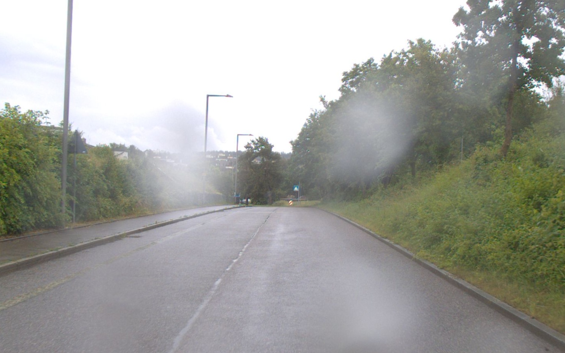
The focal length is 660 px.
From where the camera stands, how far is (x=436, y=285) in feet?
33.8

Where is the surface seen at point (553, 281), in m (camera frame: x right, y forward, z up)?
(3.41, 8.22, -1.26)

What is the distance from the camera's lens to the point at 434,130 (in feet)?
107

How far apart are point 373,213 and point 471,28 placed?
40.8 feet

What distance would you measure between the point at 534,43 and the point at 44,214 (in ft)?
54.5

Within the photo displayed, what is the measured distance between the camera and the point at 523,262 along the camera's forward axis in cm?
948

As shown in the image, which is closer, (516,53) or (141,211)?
(516,53)

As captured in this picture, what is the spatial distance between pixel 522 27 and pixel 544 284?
13.5 m

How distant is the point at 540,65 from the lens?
20.5 m

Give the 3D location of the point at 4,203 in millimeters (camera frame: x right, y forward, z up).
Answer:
(-6500, 15750, -615)

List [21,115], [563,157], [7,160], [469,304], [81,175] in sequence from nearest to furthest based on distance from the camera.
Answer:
[469,304], [563,157], [7,160], [21,115], [81,175]

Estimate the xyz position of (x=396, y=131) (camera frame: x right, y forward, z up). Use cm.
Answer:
(612, 3526, 231)

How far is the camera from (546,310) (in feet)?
24.5

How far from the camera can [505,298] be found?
8380 mm

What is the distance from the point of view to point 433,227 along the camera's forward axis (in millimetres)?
14734

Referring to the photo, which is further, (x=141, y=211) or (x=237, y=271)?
(x=141, y=211)

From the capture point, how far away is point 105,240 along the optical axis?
17.7 meters

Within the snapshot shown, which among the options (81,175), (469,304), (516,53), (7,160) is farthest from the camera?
(81,175)

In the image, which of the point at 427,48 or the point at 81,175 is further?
the point at 427,48

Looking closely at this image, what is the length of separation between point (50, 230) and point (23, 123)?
110 inches

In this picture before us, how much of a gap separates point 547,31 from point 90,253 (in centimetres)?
1445

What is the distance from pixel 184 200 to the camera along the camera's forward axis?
42726mm

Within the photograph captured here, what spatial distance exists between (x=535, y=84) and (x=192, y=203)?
1192 inches
